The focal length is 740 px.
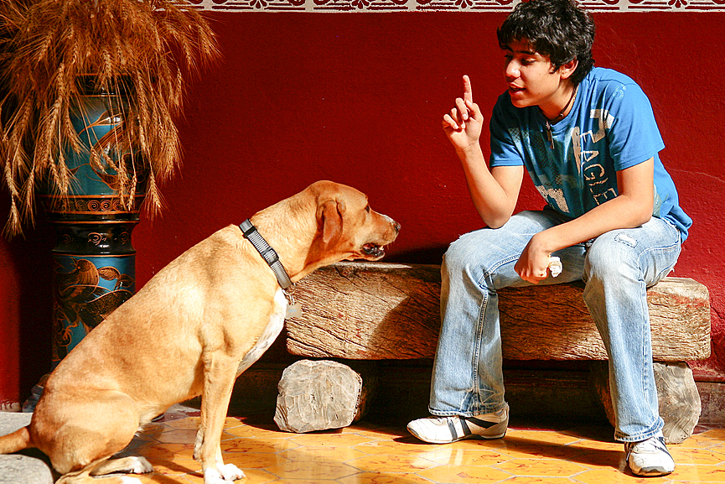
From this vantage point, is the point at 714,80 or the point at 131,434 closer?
the point at 131,434

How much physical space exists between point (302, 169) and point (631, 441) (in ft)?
6.36

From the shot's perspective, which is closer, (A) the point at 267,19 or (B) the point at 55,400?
(B) the point at 55,400

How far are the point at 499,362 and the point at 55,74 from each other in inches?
82.7

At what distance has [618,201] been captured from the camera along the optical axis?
2.70m

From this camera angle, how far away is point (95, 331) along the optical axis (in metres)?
2.51

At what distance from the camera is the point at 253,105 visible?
366cm

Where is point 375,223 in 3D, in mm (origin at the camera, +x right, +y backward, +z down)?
(50, -2732, -68)

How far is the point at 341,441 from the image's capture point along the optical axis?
306 centimetres

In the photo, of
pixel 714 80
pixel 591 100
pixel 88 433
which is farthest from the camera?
pixel 714 80

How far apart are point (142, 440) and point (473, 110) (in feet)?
6.12

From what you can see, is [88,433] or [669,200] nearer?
[88,433]

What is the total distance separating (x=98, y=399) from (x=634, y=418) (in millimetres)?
1838

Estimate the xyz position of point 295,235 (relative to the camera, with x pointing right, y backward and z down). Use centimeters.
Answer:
(-23, -258, -2)

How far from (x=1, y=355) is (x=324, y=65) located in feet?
6.58

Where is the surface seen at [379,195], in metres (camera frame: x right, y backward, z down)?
(0.08, -3.65, -0.23)

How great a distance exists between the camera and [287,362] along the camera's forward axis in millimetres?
3733

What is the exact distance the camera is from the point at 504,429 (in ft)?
10.1

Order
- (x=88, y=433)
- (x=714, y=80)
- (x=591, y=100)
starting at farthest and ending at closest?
(x=714, y=80) > (x=591, y=100) > (x=88, y=433)

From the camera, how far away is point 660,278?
115 inches

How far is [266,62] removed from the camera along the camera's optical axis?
3.62 meters

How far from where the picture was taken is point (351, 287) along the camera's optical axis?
3.22 m

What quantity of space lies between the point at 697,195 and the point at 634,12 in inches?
35.5
